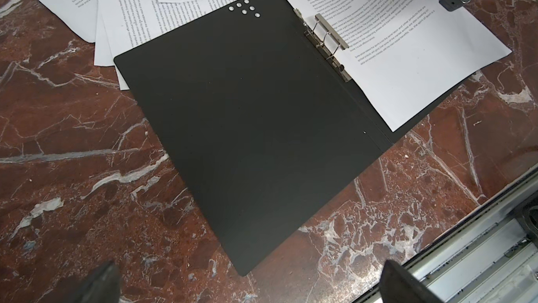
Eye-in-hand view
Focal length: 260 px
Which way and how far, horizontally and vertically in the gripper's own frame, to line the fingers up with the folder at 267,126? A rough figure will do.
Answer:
right: 0.03 m / down: 0.07 m
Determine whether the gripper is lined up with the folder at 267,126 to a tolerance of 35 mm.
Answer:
no
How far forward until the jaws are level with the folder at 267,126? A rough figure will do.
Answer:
around 0.25 m
